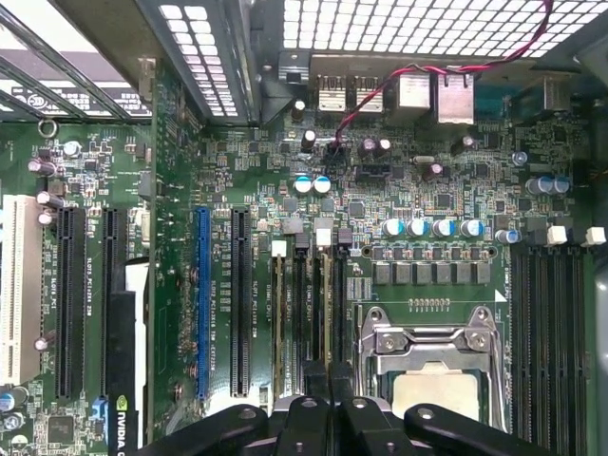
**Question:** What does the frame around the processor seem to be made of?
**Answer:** Shiny silver metal

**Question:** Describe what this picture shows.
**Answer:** A robot gripper reaches into an open computer case, over a green motherboard with memory slots, expansion slots and a processor in its socket.

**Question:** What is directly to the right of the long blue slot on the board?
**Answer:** A long black expansion slot is to the right of the blue one.

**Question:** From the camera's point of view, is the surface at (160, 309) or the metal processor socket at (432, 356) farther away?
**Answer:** The metal processor socket at (432, 356)

